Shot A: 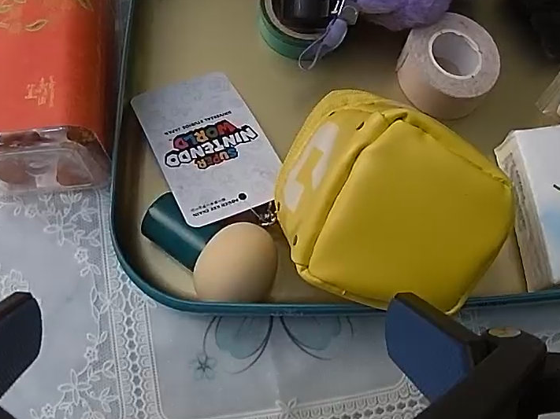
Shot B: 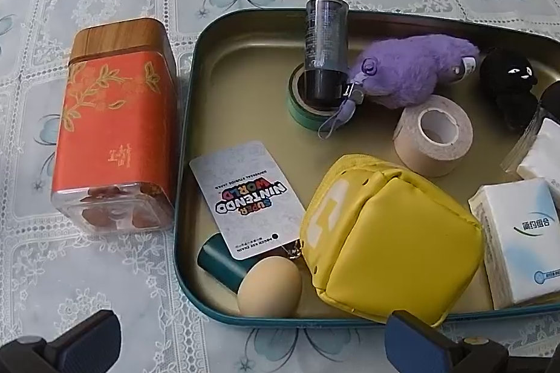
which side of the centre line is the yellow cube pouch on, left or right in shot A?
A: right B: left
A
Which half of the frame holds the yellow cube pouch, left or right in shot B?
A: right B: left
A
